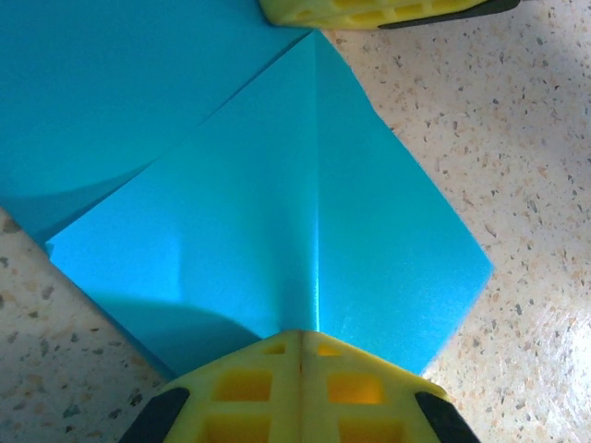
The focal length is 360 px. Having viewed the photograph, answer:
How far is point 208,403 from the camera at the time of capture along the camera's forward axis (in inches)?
2.40

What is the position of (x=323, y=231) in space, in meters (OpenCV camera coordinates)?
(0.008, 0.003, 0.103)

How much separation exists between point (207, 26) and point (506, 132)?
0.117m

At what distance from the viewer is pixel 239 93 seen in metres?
0.100

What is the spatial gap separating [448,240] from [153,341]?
3.73 inches

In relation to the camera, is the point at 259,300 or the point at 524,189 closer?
the point at 259,300

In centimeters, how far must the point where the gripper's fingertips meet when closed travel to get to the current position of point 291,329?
0.6

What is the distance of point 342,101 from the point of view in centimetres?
11.2

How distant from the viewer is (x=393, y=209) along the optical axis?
4.48 inches

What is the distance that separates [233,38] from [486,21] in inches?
4.32

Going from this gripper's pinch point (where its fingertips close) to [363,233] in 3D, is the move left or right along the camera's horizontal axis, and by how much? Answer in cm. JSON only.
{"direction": "right", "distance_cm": 1.9}

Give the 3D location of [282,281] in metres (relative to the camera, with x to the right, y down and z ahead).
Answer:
(-0.004, 0.016, 0.096)

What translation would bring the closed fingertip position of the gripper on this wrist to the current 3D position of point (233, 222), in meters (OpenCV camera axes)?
(-0.017, -0.034, 0.000)

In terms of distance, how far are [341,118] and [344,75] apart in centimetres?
1.5

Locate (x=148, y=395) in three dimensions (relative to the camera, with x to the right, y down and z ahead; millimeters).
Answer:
(-34, 40, 82)

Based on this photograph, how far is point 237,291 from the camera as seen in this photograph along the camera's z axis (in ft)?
0.299

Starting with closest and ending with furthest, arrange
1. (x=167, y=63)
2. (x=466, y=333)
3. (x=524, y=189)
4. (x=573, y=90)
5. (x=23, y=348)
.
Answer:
(x=23, y=348)
(x=167, y=63)
(x=466, y=333)
(x=524, y=189)
(x=573, y=90)

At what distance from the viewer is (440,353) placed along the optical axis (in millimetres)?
113

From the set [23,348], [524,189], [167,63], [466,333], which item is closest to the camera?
[23,348]

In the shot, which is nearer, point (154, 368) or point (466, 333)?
point (154, 368)

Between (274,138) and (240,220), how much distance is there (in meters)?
0.026

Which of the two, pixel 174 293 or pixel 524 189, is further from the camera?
pixel 524 189

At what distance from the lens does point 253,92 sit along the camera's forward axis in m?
0.102

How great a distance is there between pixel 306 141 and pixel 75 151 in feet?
0.194

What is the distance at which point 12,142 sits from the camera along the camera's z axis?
0.257 ft

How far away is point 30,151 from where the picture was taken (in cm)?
7.9

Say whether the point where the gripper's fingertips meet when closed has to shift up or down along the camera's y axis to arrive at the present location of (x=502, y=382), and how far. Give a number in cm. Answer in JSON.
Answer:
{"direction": "down", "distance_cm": 2.0}
